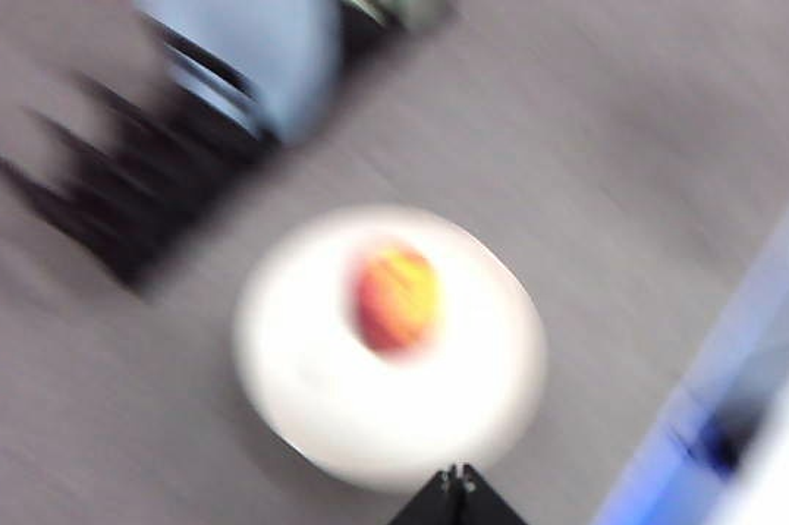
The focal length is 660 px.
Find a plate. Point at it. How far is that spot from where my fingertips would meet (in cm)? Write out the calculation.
Where the fingertips would meet: at (456, 487), depth ≈ 13.3 cm
Plate: at (345, 412), depth ≈ 46.1 cm
Forward = object depth - fingertip depth = 46.1 - 13.3 = 32.8 cm
Right of the fingertips ≈ -7.7 cm
Down from the fingertips ≈ 1.5 cm
Distance = √(forward² + right² + down²) = √(32.8² + (-7.7)² + 1.5²) = 33.7 cm
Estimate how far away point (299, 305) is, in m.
0.49
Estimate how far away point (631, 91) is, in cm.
59.6
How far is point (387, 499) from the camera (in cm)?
44.1
